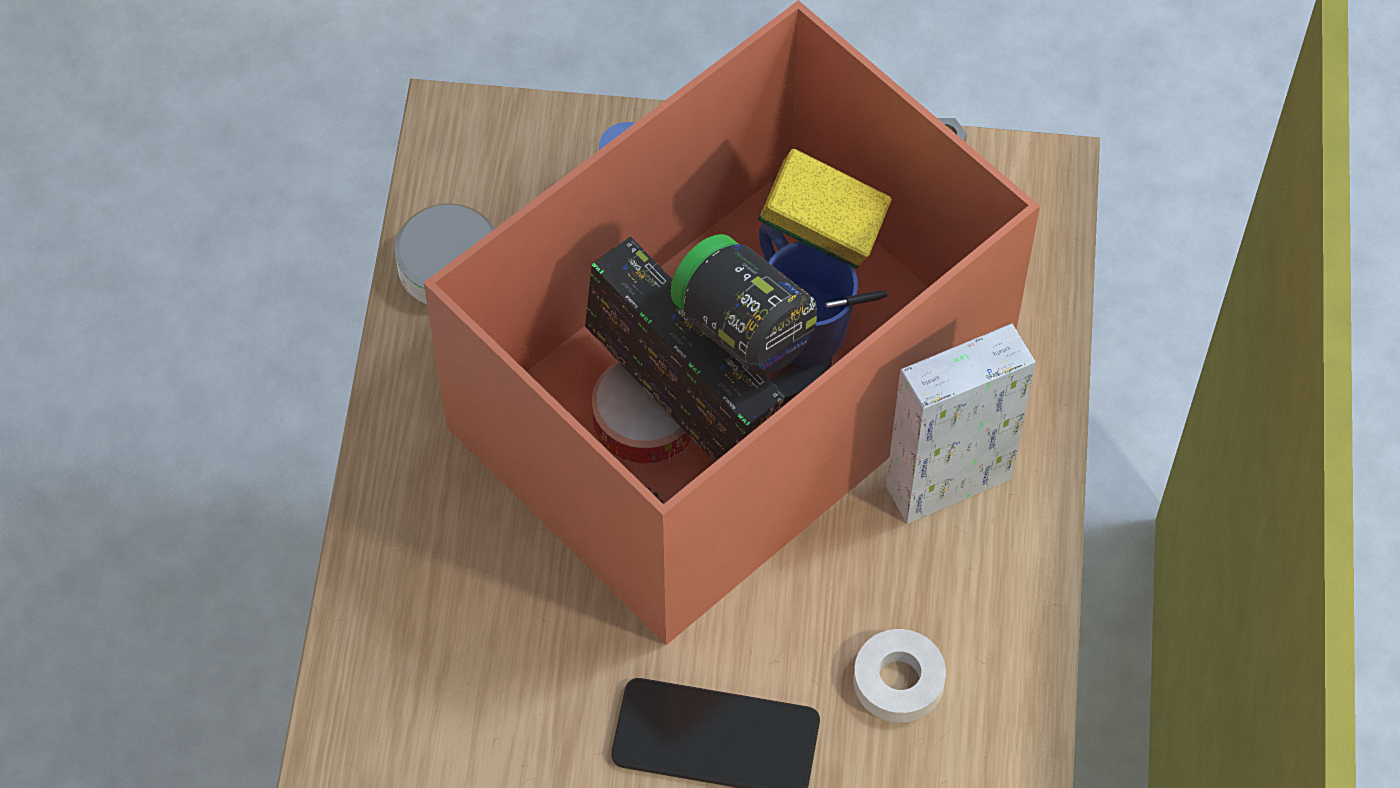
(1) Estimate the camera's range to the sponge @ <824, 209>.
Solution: Estimated at 2.20 meters.
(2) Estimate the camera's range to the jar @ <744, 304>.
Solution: Estimated at 2.08 meters.
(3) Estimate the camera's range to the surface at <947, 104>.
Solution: Estimated at 3.29 meters.
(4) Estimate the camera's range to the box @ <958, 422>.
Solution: Estimated at 2.11 meters.
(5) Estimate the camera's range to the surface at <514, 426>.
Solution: Estimated at 2.13 meters.
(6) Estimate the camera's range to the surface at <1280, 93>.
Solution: Estimated at 3.30 meters.
